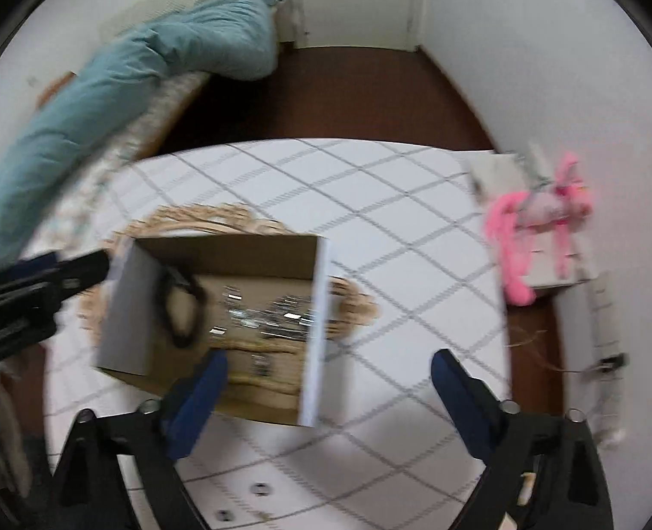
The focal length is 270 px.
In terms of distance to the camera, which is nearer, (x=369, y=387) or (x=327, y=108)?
(x=369, y=387)

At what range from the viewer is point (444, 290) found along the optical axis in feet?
0.737

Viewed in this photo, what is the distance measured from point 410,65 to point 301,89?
837 mm

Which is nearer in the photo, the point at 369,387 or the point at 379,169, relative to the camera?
the point at 369,387

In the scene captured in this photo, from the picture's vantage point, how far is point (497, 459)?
0.042 metres

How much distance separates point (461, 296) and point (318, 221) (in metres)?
0.157

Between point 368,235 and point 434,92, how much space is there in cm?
143.8

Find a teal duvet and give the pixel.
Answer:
[95,102]

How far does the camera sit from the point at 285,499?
151 mm

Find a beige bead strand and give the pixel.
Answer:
[265, 384]

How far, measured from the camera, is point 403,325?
0.213 metres

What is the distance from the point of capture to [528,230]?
1.752 feet

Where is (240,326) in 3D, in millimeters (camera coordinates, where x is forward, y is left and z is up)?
(217, 74, -53)

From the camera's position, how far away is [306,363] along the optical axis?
20.1cm

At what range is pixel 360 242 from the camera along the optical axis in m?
0.250

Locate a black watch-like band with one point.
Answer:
[181,308]

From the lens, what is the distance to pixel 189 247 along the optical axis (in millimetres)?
195

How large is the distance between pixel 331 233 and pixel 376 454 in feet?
0.663

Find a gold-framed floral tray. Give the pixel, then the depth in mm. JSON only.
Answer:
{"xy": [348, 304], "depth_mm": 224}

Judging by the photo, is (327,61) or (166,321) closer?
(166,321)

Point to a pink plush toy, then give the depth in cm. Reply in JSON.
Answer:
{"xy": [541, 218], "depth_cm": 49.1}

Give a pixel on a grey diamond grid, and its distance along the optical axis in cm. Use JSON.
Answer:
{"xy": [374, 192], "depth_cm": 27.6}

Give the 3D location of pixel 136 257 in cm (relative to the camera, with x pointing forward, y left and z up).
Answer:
(19.4, 17.0, 0.9)
